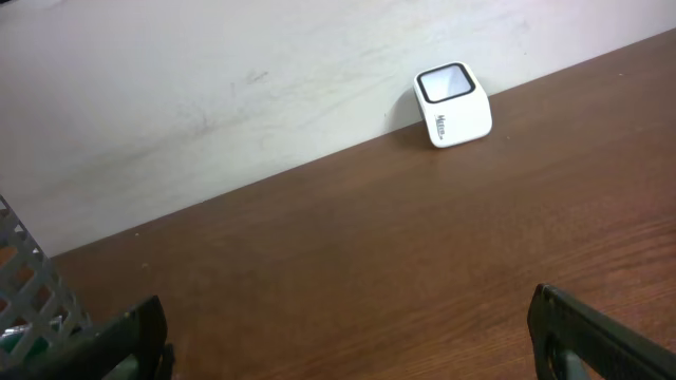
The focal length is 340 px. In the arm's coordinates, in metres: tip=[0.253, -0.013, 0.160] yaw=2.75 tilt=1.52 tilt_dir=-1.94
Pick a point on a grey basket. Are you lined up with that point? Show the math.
Grey basket: at (43, 316)
Where the gripper would land if lowered straight down: below the picture
Gap right in the picture ≈ -0.258 m
Gap up in the picture ≈ 0.112 m
Picture right, in the arm's axes = (cos(yaw), sin(yaw)) = (cos(2.75), sin(2.75)) = (-0.924, 0.382)
Picture up, in the arm's axes = (-sin(yaw), cos(yaw)) = (-0.382, -0.924)
Move = gap right × picture right + gap up × picture up = -0.258 × (-0.924, 0.382) + 0.112 × (-0.382, -0.924) = (0.196, -0.202) m
Goal = tip + move = (0.253, -0.013) + (0.196, -0.202) = (0.449, -0.215) m
Length of the move = √(0.196² + (-0.202)²) = 0.281 m
Lined up (within 0.02 m)? 0.281 ≥ 0.02, so no
